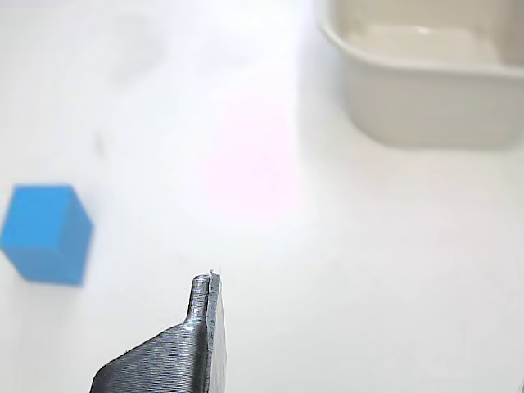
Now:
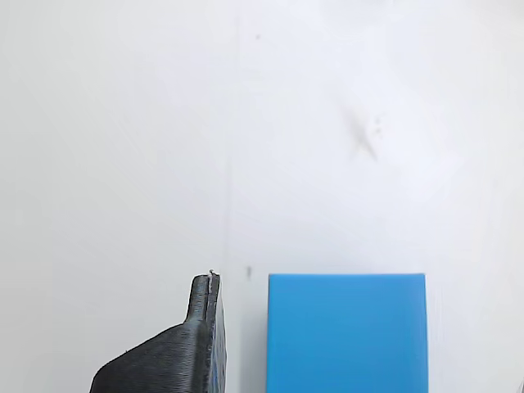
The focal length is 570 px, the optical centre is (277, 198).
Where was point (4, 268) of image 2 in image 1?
out of view
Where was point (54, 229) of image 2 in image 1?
out of view
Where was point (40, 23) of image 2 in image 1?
out of view
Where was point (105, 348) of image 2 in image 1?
out of view
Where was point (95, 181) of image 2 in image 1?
out of view
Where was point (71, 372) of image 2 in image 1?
out of view
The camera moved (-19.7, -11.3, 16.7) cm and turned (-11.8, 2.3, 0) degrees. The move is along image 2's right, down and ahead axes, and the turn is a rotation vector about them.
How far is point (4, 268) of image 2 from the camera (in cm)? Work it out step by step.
In image 1: out of view, so can't triangulate
Depth ≈ 23.5 cm
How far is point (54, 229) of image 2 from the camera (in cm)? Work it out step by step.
In image 1: out of view, so can't triangulate
Depth ≈ 24.3 cm
